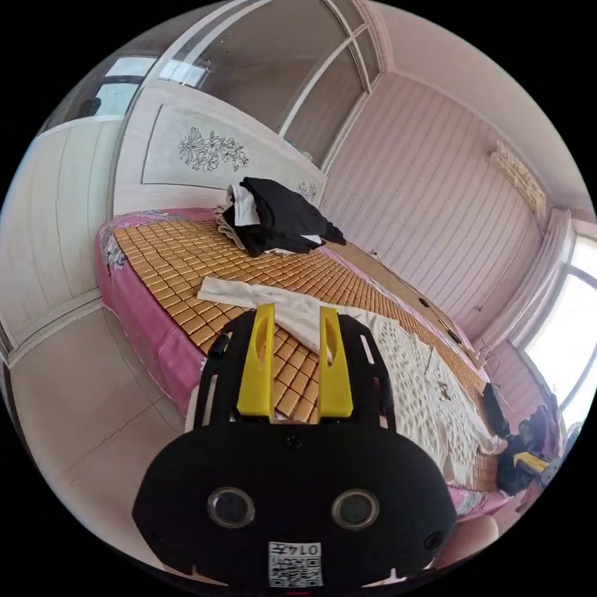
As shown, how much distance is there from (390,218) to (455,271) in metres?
0.84

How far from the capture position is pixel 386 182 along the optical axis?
4.296 ft

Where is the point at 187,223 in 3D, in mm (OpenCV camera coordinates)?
(-366, -261, 459)

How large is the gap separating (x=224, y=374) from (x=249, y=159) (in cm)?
97.2

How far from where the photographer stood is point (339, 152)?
134.7 cm

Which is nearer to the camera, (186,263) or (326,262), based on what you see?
(186,263)

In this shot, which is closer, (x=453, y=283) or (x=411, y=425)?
(x=411, y=425)

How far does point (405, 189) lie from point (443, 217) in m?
0.44

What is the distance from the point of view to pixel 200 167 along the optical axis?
0.49 m

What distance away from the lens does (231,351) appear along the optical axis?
0.267ft

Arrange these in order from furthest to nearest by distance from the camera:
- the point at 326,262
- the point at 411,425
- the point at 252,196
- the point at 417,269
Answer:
the point at 417,269 → the point at 326,262 → the point at 252,196 → the point at 411,425

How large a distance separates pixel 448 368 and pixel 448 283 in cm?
129.7

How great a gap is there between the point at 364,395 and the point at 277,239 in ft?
1.51

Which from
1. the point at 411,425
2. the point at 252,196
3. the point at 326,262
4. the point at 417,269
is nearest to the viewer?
the point at 411,425

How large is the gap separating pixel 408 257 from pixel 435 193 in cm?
70.3

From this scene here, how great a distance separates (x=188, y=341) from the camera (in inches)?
8.36

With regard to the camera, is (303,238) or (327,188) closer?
(303,238)

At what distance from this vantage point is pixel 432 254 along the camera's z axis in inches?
54.11

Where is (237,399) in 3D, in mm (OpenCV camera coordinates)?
(-26, 38, 62)

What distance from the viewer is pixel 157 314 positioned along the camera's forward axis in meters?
0.21

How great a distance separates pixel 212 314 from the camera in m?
0.26

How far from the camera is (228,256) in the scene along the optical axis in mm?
419

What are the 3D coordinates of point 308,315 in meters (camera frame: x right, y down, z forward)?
(0.016, 0.023, 0.374)
